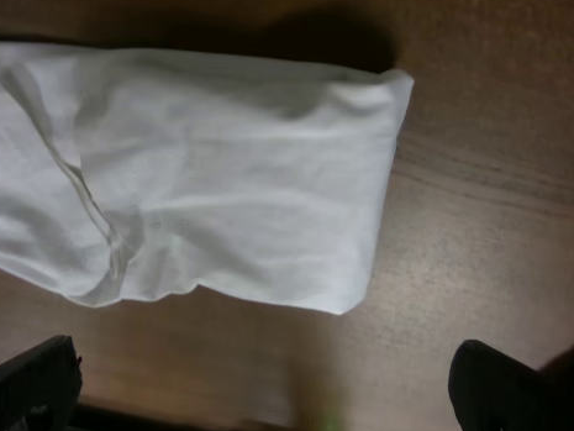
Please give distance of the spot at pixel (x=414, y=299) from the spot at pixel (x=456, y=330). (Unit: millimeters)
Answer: Around 47 mm.
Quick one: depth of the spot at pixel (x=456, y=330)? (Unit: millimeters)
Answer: Looks like 319 mm.
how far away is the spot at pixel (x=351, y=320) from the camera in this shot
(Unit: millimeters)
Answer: About 318 mm from the camera.
